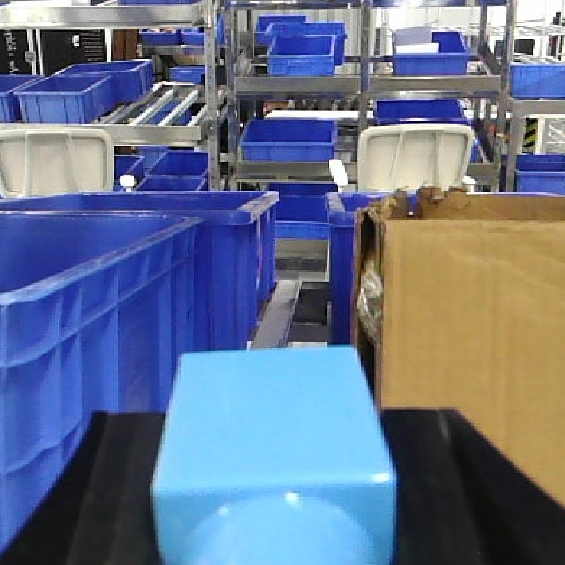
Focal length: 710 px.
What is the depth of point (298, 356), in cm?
11.3
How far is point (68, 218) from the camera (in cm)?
70.2
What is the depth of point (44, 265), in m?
0.71
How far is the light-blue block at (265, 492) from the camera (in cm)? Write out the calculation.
Actual size ≈ 2.8 cm
Edges: (153, 492), (395, 492)
Size in the image = 395 - 153 = 242 px
Distance = focal length × actual size / size in the image = 710 × 2.8 / 242 = 8.2 cm
